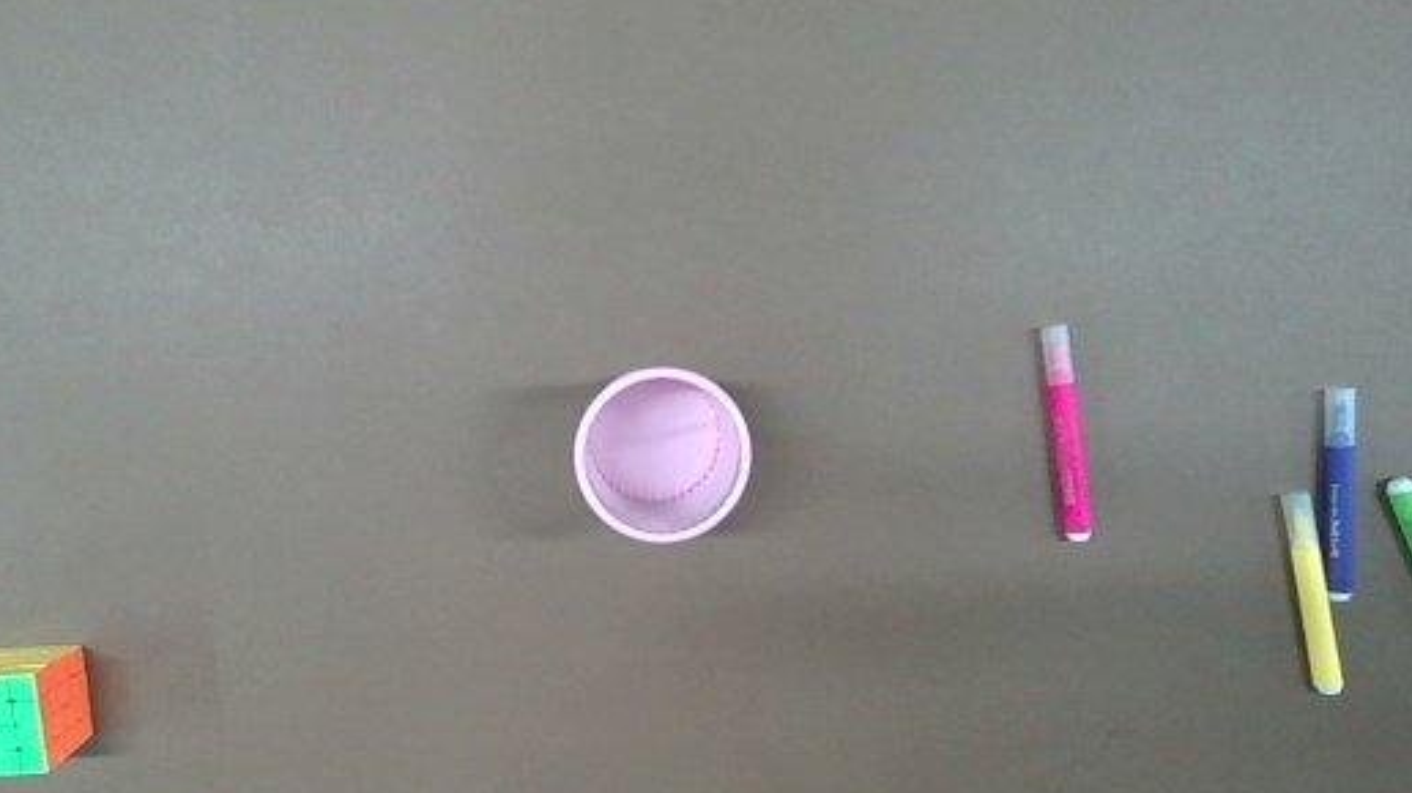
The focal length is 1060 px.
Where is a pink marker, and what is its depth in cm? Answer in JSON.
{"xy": [1057, 340], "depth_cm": 63.0}
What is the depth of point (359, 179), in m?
0.62
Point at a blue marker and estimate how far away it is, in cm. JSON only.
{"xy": [1342, 400], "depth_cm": 63.1}
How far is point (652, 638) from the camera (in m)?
0.66
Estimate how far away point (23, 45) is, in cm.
60.6
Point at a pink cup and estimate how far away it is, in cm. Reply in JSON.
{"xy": [660, 444], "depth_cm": 63.7}
